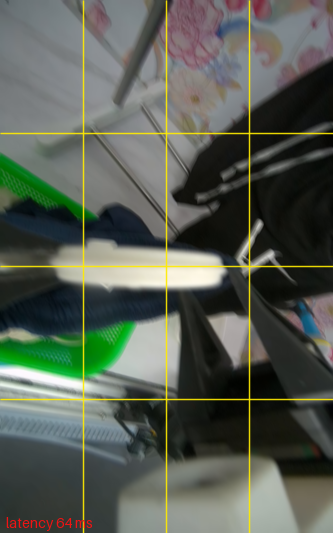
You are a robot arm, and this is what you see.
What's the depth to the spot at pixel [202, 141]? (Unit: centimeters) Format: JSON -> {"answer_cm": 64.4}
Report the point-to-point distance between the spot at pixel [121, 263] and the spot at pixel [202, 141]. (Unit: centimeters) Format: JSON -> {"answer_cm": 71.2}
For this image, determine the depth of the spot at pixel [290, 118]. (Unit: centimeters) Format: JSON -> {"answer_cm": 33.1}
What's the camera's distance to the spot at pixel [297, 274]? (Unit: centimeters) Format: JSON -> {"answer_cm": 28.6}
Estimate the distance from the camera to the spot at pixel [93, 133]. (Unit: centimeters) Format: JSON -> {"answer_cm": 41.7}
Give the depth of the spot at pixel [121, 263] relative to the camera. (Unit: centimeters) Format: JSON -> {"answer_cm": 8.5}
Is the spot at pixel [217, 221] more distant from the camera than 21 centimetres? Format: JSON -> {"answer": true}
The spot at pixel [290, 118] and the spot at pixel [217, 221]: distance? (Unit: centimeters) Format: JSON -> {"answer_cm": 21.2}
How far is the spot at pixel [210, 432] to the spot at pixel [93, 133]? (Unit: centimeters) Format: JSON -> {"answer_cm": 52.8}
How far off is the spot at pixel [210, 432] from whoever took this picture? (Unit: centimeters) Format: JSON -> {"answer_cm": 10.1}
